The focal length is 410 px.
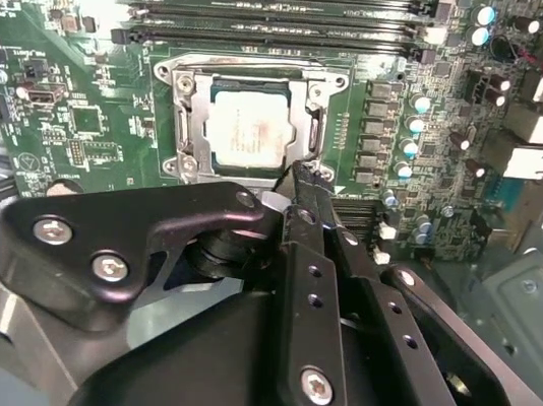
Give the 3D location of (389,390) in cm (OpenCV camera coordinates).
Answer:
(2.2, 3.4, 7.2)

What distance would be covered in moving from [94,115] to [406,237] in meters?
0.207

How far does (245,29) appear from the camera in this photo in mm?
202

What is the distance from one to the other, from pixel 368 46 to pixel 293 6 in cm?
4.3

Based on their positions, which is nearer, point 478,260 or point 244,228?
point 244,228

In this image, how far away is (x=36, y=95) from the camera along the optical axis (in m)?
0.207

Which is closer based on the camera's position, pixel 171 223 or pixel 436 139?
pixel 171 223

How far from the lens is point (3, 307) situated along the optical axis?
0.070 m

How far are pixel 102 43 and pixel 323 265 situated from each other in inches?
6.98

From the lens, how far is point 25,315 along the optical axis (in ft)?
0.218

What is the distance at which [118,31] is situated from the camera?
0.201 meters

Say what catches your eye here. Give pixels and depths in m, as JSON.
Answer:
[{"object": "cpu", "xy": [248, 126], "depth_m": 0.221}]

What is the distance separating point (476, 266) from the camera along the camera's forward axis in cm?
27.4

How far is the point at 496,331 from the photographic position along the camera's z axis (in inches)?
8.21

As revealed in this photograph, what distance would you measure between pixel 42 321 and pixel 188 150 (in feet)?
0.571

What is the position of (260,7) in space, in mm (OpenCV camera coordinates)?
(-5, -95, 197)

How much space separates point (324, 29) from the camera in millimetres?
203

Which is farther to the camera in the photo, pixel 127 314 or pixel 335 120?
pixel 335 120
